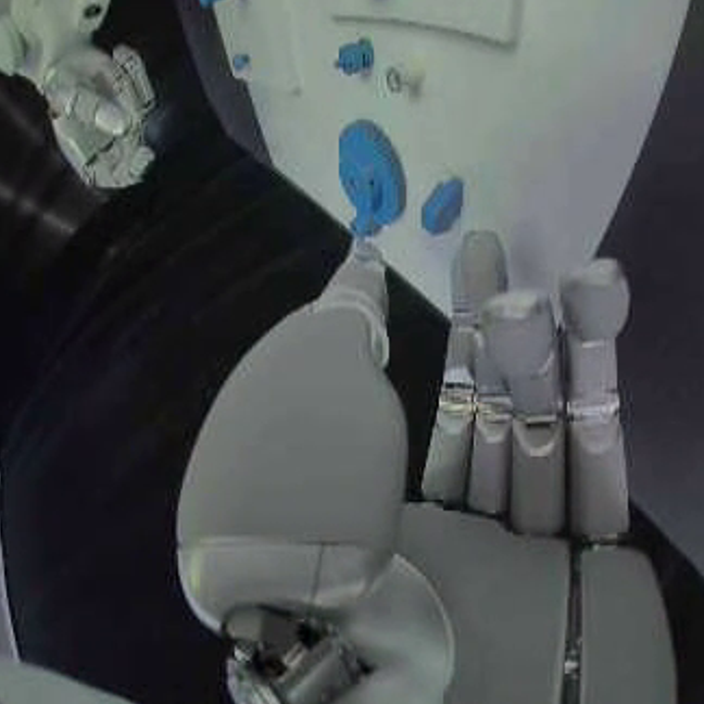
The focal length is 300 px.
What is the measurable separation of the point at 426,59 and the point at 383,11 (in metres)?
0.030

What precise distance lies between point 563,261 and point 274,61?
24.1 centimetres

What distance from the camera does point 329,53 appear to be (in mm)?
152

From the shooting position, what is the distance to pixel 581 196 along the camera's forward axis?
86 mm

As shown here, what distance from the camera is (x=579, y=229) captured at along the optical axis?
9.5cm

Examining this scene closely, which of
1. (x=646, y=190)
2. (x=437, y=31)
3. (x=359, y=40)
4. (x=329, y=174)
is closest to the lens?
(x=646, y=190)

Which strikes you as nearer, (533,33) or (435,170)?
(533,33)

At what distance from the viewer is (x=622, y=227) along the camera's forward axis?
0.252ft

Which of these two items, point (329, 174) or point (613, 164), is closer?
point (613, 164)

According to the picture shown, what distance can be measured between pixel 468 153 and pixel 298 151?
0.650ft

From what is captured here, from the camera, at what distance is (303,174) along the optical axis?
0.947 ft

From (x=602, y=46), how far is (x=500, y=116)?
0.051 m

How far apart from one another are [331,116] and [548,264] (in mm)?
172

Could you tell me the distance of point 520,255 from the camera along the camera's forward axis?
0.430ft

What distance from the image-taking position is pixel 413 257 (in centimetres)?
21.0

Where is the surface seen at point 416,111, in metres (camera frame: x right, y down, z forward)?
(0.030, -0.102, 0.132)

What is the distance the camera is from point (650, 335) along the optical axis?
0.086 meters

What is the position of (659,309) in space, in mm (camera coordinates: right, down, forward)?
(129, -14, 77)

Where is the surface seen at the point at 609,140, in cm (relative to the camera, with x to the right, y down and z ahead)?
(8.7, -6.1, 6.5)

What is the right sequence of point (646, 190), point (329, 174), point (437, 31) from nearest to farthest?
1. point (646, 190)
2. point (437, 31)
3. point (329, 174)

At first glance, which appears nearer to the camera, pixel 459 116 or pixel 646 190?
pixel 646 190

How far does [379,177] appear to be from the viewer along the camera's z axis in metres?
0.167

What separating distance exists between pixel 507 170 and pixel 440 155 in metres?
0.040
